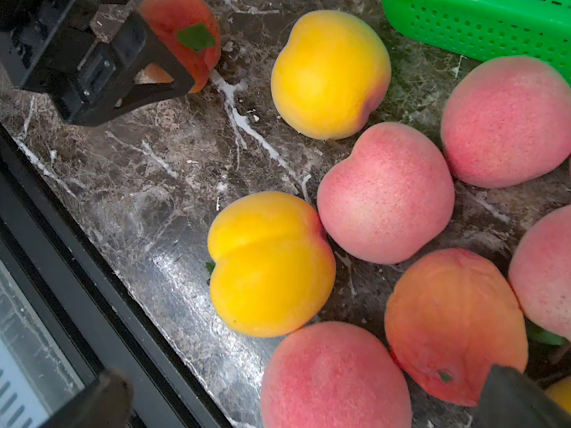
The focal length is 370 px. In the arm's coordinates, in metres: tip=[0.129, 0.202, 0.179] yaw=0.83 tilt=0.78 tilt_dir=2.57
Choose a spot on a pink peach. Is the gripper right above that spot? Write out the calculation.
Pink peach: at (333, 412)
Where the gripper would land: (341, 343)
Offset right in the image: about -0.003 m
Offset up in the image: about -0.027 m
Image right, in the arm's axes = (cos(yaw), sin(yaw)) = (cos(0.83), sin(0.83)) = (0.675, 0.738)
Image up, in the arm's axes = (-sin(yaw), cos(yaw)) = (-0.738, 0.675)
Move = offset right * image right + offset up * image up = -0.003 * (0.675, 0.738) + (-0.027) * (-0.738, 0.675) = (0.018, -0.020) m
Goal = tip + move = (0.129, 0.202) + (0.018, -0.020) = (0.147, 0.182) m
Distance to move = sqrt(0.018^2 + (-0.020)^2) = 0.027 m
Lined up (within 0.02 m)? 0.027 >= 0.02, so no
